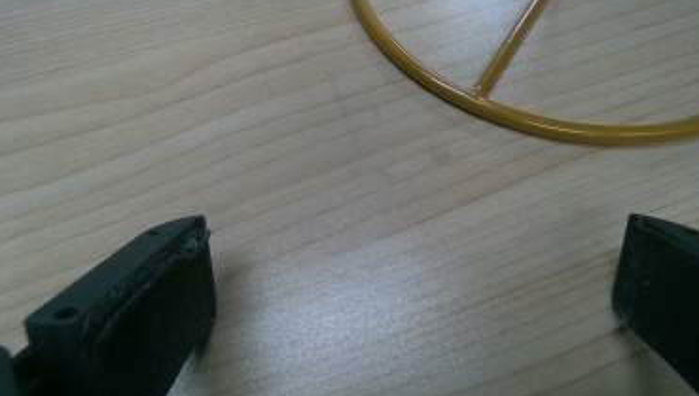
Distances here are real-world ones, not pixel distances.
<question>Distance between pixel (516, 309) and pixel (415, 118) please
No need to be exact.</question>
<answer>3 inches</answer>
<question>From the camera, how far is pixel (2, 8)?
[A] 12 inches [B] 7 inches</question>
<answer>B</answer>
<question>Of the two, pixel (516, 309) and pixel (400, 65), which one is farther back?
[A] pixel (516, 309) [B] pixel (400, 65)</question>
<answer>B</answer>
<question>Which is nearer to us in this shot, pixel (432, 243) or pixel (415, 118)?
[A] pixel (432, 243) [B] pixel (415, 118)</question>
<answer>A</answer>
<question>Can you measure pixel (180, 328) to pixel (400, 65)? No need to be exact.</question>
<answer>4 inches</answer>
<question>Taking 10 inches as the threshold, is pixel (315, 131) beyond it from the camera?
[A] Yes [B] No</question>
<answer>B</answer>
